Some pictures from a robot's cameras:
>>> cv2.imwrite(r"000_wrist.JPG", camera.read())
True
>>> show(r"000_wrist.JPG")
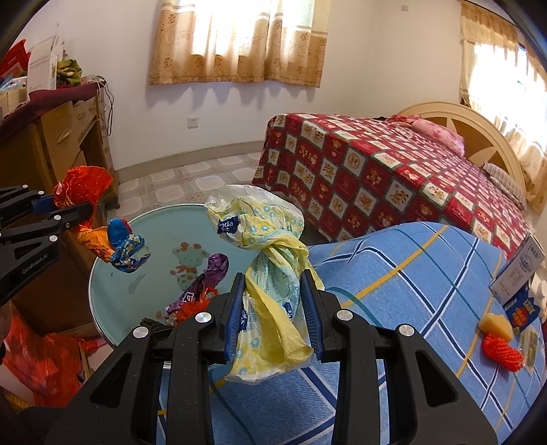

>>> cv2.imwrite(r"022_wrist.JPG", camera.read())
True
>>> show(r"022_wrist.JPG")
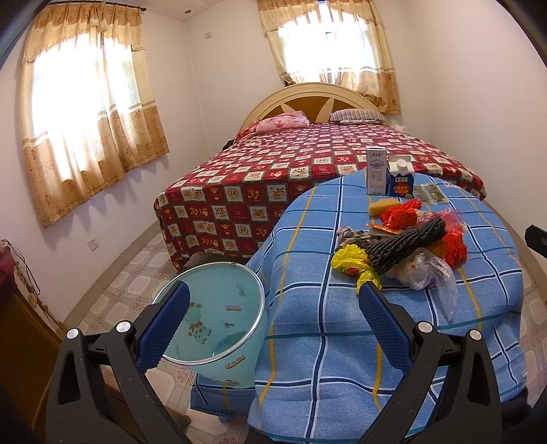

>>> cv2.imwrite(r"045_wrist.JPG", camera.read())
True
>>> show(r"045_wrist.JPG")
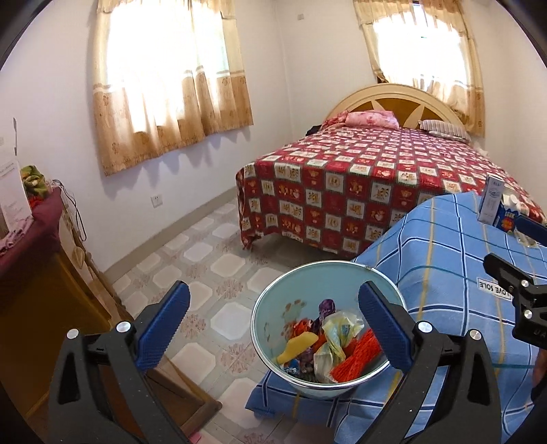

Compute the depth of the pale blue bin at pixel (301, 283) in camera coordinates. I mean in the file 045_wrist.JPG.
35.8 centimetres.
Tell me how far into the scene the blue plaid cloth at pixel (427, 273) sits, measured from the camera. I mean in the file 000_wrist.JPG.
It's roughly 21.1 centimetres from the lens.
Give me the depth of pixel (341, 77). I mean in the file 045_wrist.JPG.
208.5 centimetres from the camera.
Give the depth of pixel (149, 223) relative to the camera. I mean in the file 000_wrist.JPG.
That's 26.2 centimetres.
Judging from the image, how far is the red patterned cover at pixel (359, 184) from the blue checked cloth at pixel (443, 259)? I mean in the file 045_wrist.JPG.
53.9 centimetres
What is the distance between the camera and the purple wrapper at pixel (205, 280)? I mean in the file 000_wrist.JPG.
I'd say 29.5 centimetres.
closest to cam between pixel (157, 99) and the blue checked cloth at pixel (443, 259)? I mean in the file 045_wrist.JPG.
The blue checked cloth at pixel (443, 259), it seems.
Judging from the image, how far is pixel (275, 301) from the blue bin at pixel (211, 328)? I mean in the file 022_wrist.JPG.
Around 23.8 centimetres.
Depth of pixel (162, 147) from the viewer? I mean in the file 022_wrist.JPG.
Pixel (162, 147) sits about 186.0 centimetres away.
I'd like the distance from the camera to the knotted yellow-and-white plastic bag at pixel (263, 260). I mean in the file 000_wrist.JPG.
The camera is 11.8 centimetres from the knotted yellow-and-white plastic bag at pixel (263, 260).
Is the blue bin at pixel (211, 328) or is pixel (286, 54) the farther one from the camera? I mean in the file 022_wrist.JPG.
Pixel (286, 54) lies farther out.
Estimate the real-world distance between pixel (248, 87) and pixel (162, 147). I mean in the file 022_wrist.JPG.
It's about 138.2 centimetres.
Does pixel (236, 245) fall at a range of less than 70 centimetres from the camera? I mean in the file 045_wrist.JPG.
no
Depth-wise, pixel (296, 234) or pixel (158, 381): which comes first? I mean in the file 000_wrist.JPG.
Pixel (158, 381) is in front.
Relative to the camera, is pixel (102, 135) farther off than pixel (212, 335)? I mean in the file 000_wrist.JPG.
yes
